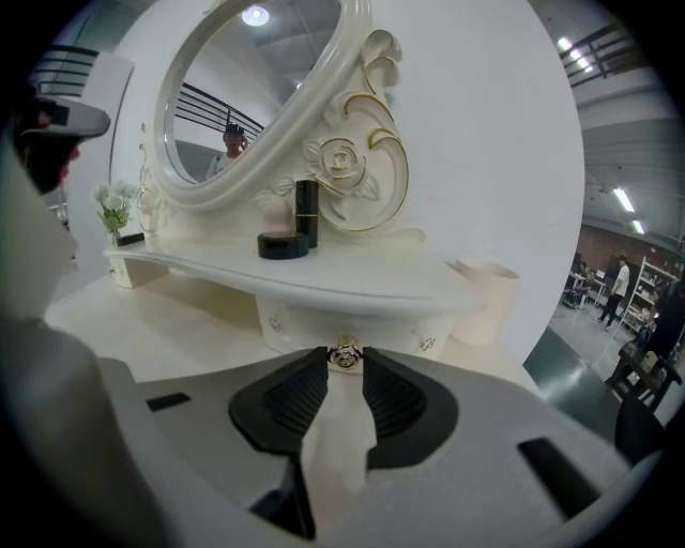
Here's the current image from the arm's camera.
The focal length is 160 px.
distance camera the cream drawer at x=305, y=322 12.7 centimeters or so.
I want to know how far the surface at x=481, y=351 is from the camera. Estimated at 14.2 centimeters.
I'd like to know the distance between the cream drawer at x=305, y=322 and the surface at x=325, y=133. That's roughly 22.5 centimeters.
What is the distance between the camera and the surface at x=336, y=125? Around 16.5 centimeters.
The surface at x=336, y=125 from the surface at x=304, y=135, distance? Just about 4.3 centimeters.
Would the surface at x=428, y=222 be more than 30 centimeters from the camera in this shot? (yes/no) no
